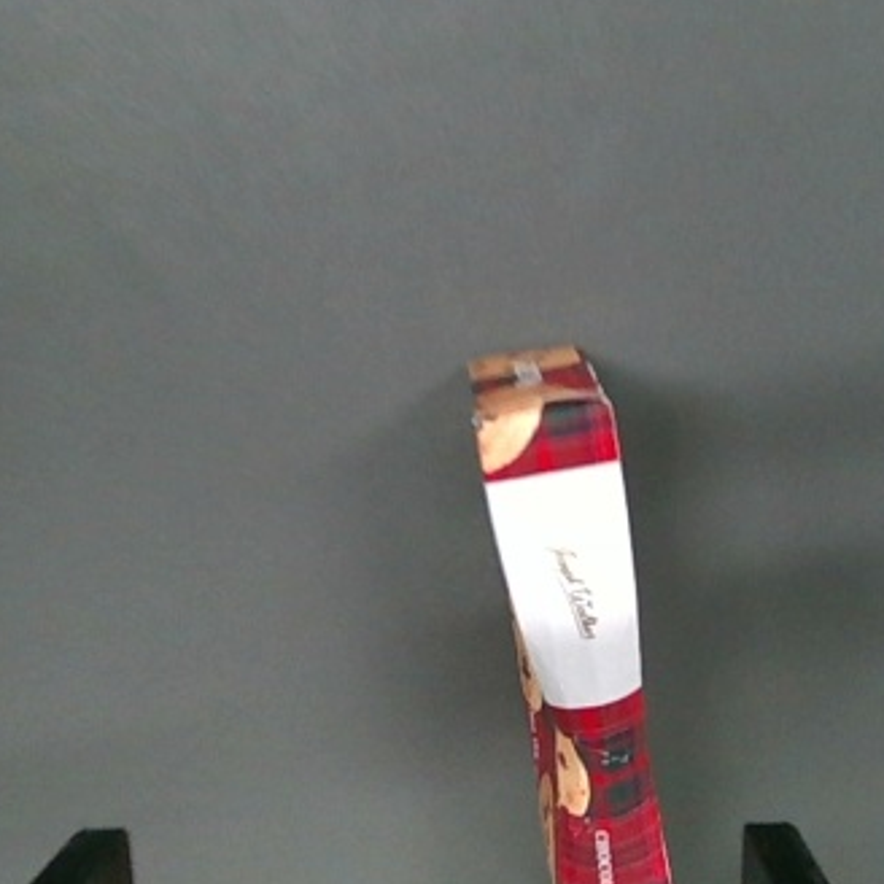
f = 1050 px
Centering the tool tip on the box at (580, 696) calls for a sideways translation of 0.035 metres to the right.
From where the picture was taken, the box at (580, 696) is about 0.305 metres away.
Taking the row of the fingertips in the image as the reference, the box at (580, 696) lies above it.
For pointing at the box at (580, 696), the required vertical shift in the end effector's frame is down.
